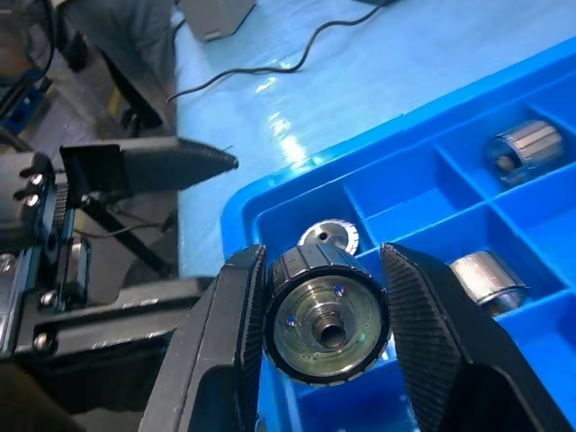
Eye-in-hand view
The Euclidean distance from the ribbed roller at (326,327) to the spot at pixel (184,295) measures 46 millimetres.
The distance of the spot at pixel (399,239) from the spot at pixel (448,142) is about 76 millimetres.
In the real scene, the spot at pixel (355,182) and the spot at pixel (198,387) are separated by 163 millimetres, point to point.
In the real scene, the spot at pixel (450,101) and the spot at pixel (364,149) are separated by 53 millimetres, point to point.
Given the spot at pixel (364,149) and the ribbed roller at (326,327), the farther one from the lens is the spot at pixel (364,149).
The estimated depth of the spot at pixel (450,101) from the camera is 189 millimetres.
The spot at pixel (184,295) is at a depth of 109 millimetres.
